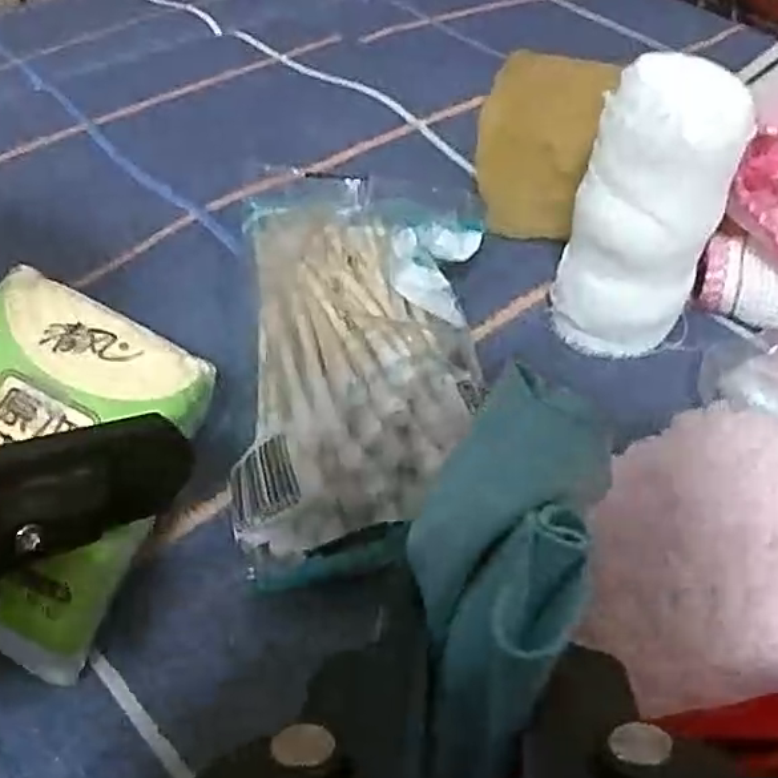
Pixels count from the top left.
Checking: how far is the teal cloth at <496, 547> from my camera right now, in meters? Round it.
0.10 m.
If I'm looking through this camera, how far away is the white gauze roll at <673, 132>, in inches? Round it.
7 in.
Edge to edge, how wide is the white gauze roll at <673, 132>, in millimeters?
33 mm.
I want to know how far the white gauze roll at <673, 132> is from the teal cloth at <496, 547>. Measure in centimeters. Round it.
11 cm.
